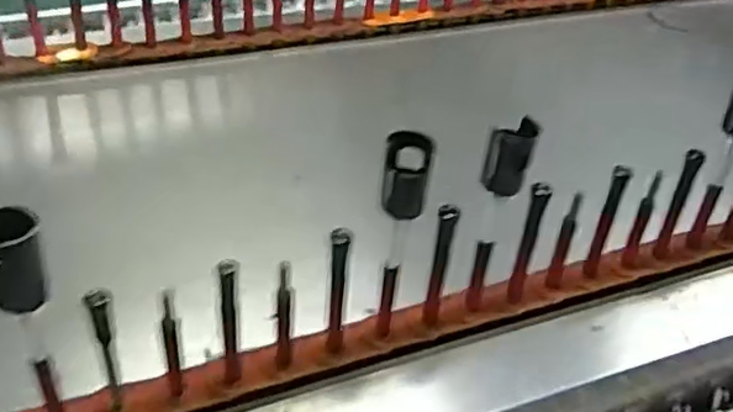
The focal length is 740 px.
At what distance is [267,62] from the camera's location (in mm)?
1240

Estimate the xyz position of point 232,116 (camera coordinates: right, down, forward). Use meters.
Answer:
(-0.228, -0.152, 1.260)

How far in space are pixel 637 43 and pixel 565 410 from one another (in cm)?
80.8

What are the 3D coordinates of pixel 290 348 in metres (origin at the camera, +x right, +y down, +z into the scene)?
(-0.072, 0.135, 0.703)

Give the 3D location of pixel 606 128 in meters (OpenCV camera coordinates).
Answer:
(0.459, -0.148, 1.418)

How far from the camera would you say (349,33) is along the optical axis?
128.4 cm

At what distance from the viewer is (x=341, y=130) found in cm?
133.4

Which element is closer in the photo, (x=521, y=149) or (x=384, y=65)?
(x=521, y=149)

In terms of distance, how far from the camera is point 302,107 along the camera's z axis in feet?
4.256

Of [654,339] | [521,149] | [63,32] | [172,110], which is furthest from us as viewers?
[172,110]

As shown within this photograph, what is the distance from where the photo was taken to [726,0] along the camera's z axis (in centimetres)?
147.0

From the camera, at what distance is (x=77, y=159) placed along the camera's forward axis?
114.4 centimetres

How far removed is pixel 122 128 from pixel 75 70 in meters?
0.127

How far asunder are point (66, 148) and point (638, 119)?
3.270 ft

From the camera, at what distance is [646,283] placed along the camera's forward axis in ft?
2.858

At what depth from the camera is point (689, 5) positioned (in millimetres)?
1476

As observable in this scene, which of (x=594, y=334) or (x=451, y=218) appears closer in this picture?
(x=451, y=218)

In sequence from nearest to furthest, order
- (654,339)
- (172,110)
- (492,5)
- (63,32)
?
(654,339) → (63,32) → (172,110) → (492,5)

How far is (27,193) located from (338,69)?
53.9 centimetres

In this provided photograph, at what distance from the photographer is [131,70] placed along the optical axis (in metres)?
1.159

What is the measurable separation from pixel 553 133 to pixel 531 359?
767mm

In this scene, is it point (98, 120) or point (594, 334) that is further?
point (98, 120)

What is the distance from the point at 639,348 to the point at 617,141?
685mm
